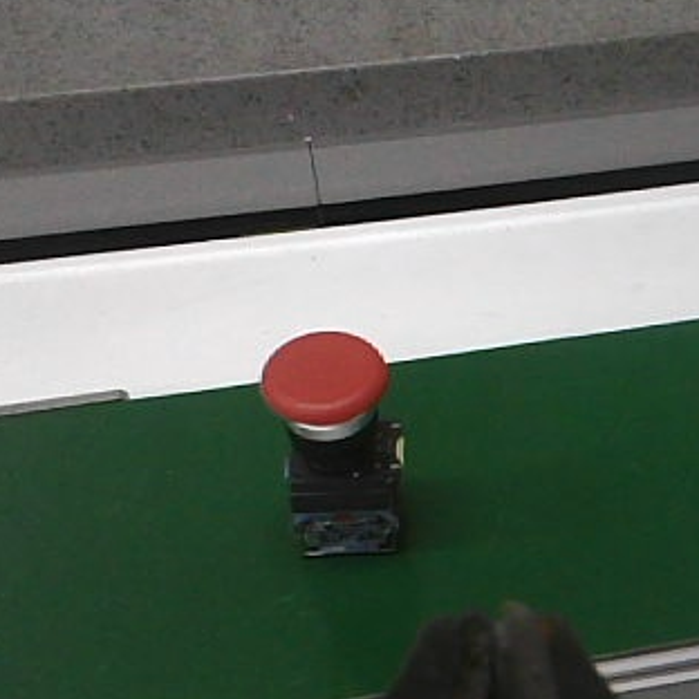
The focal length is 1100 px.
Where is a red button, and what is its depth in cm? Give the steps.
Pixel: (325, 379)
Edges: (263, 378), (388, 378)
Apparent size = 388 - 263 = 125 px
Physical size: about 3.7 cm
Depth = focal length * physical size / apparent size = 1100 * 3.7 / 125 = 32.6 cm
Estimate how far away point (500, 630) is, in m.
0.112
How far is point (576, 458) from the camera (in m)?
0.399
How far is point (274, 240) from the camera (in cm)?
60.2
